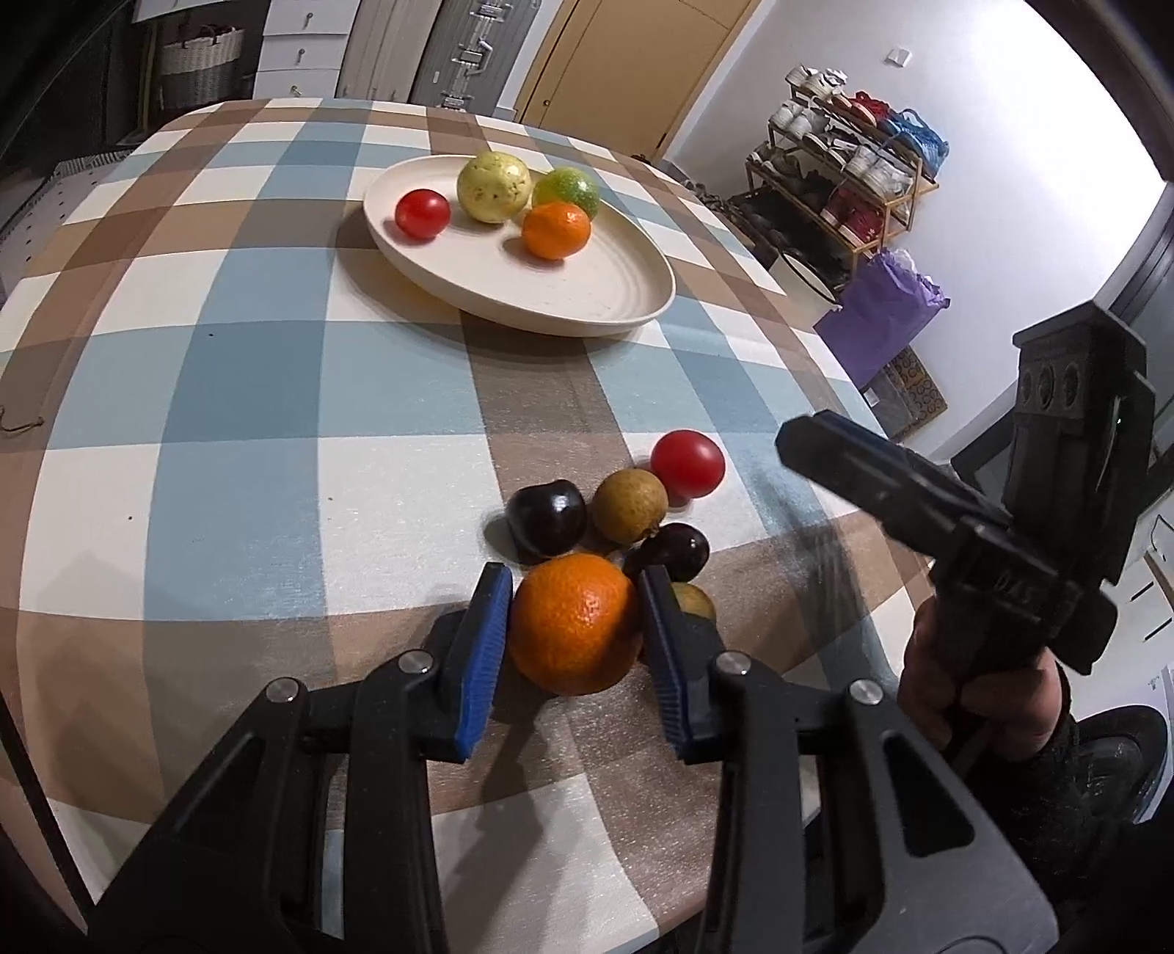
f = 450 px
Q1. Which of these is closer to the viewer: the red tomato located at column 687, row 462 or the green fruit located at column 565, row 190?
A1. red tomato

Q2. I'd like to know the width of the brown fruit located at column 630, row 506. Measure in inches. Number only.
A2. 1.3

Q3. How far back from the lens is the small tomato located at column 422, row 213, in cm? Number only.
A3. 23.9

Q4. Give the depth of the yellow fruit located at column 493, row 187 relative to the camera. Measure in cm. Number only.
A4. 26.0

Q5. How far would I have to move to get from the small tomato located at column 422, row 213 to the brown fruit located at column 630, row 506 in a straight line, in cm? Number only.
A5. 21.6

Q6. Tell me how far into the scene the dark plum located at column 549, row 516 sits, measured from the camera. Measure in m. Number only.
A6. 0.162

